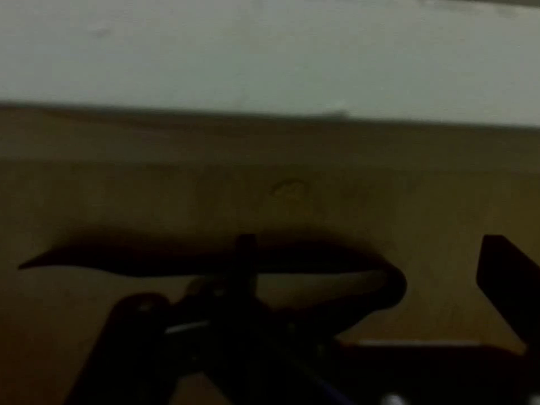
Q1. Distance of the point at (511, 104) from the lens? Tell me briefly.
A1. Somewhere near 6.8 cm.

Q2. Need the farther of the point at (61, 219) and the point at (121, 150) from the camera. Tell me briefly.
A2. The point at (61, 219).

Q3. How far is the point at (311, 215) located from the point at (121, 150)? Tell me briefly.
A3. About 11.6 cm, straight-line.

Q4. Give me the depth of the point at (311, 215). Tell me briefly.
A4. Roughly 19.4 cm from the viewpoint.

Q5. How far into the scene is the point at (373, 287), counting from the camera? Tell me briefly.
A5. Roughly 20.5 cm from the viewpoint.

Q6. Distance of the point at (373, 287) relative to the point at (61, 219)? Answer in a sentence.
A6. It comes to 14.8 cm.

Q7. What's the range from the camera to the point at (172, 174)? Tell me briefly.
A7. Estimated at 18.4 cm.

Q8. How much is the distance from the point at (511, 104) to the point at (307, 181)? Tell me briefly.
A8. Straight line: 12.5 cm.

